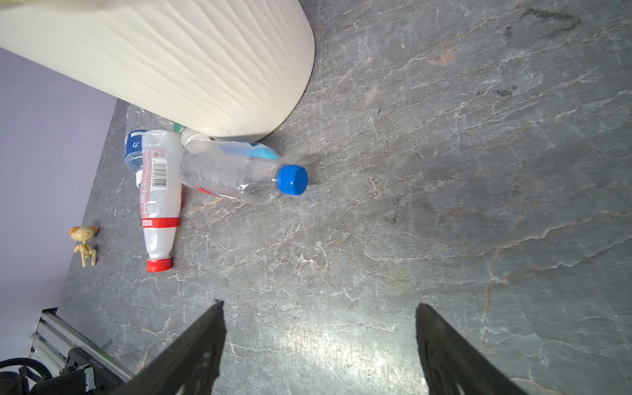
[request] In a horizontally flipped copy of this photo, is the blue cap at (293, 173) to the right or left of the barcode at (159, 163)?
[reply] left
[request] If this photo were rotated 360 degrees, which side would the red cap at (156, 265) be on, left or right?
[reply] left
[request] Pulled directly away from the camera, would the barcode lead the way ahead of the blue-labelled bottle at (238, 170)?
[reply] yes
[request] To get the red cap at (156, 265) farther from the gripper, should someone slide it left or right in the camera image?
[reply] left
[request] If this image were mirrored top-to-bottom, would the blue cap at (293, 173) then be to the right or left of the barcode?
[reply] right
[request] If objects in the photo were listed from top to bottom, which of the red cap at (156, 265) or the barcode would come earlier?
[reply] the barcode
